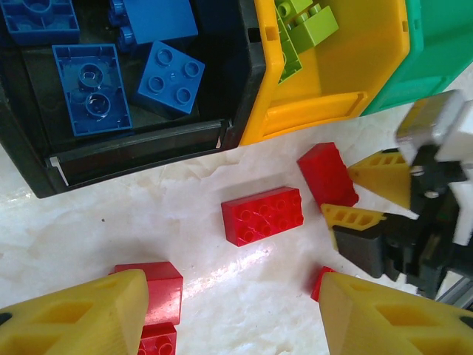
the orange-yellow container near x=347, y=69 lateral side: right
the black container near x=56, y=162 lateral side: left
the red lego near x=255, y=217 lateral side: right
the black container near x=56, y=162 z distance from camera: 5.3 inches
